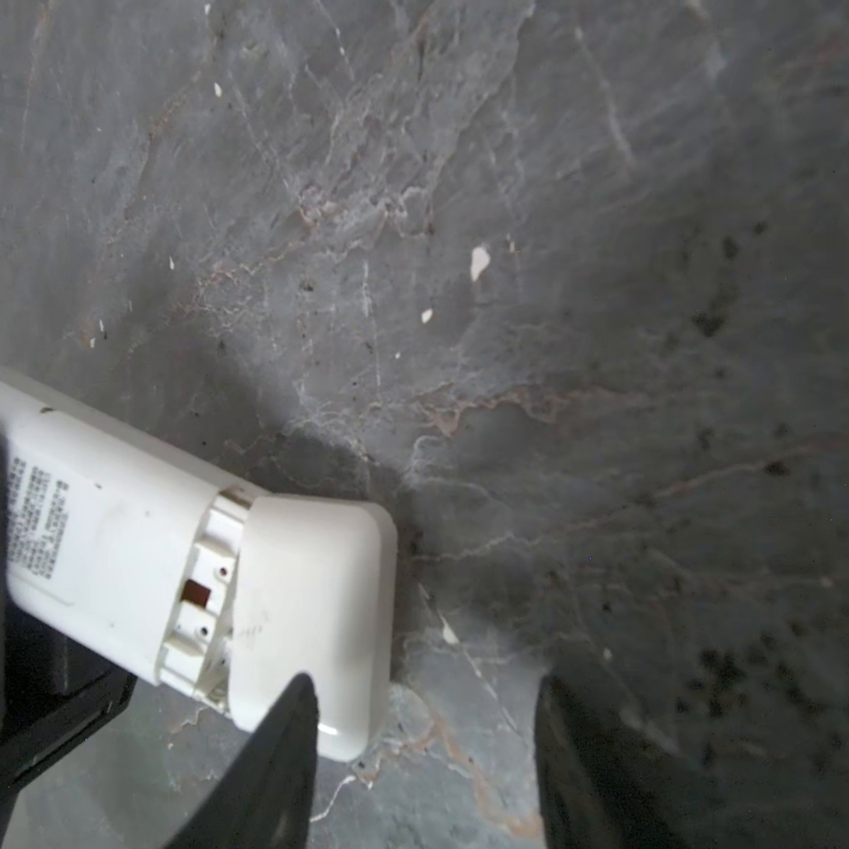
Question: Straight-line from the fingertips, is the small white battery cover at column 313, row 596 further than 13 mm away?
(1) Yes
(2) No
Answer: (1) Yes

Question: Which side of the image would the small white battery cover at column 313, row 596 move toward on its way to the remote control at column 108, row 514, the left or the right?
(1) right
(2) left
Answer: (2) left

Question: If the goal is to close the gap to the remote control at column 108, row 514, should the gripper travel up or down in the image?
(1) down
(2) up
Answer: (2) up

